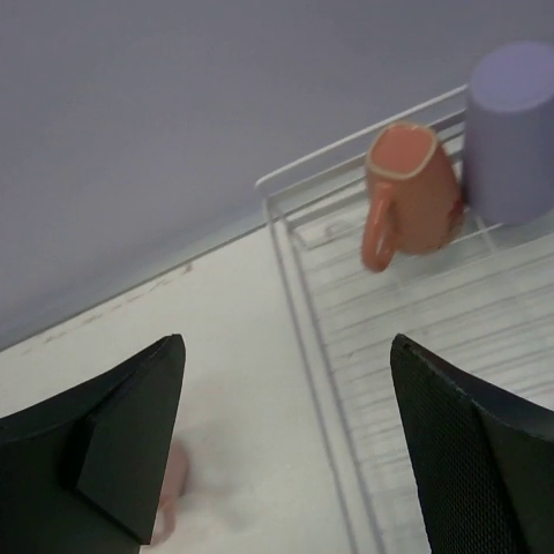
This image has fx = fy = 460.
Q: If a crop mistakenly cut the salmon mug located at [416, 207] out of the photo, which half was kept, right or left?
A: Left.
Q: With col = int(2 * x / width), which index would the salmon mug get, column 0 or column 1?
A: Column 1.
